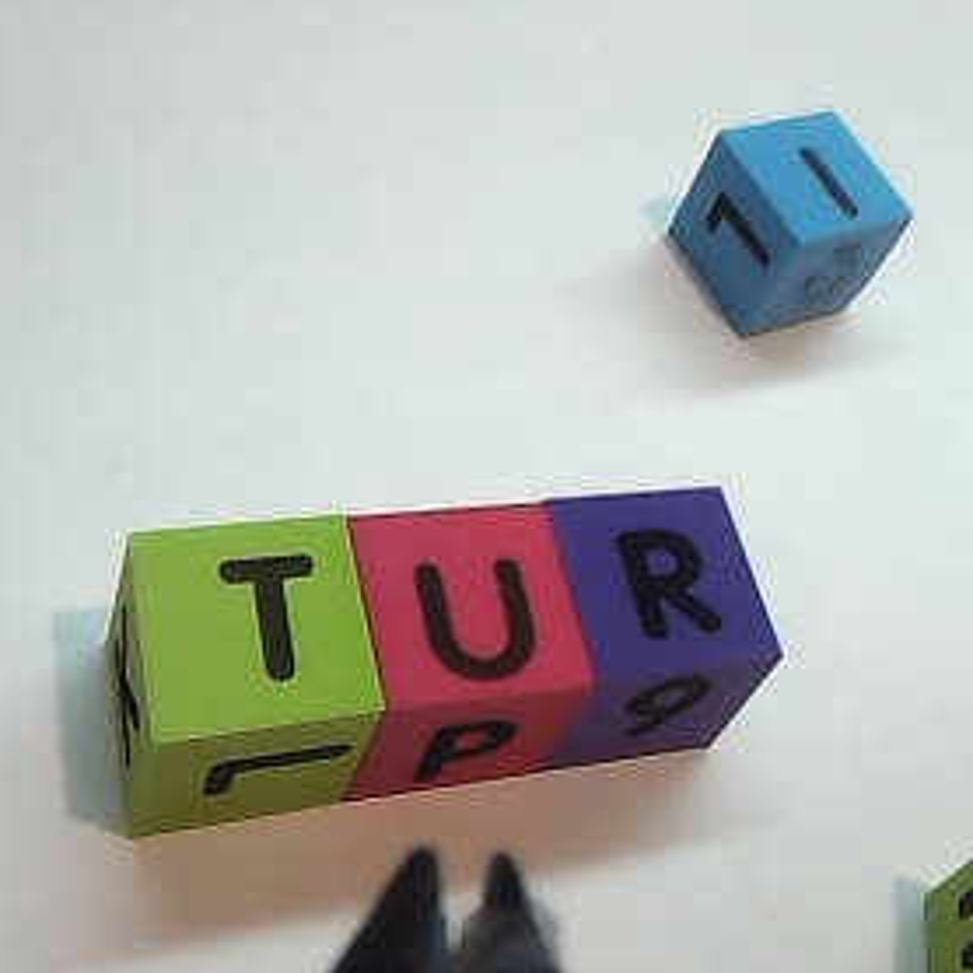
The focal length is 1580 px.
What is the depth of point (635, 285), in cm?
53.1
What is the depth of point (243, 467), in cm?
43.8
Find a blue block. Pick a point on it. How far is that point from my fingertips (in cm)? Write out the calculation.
Where the fingertips would meet: at (455, 917), depth ≈ 9.5 cm
Blue block: at (785, 225), depth ≈ 50.1 cm
Forward = object depth - fingertip depth = 50.1 - 9.5 = 40.6 cm
Right of the fingertips ≈ 6.4 cm
Down from the fingertips ≈ -5.5 cm
Straight-line distance = √(forward² + right² + down²) = √(40.6² + 6.4² + (-5.5)²) = 41.5 cm
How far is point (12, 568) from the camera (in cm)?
39.9
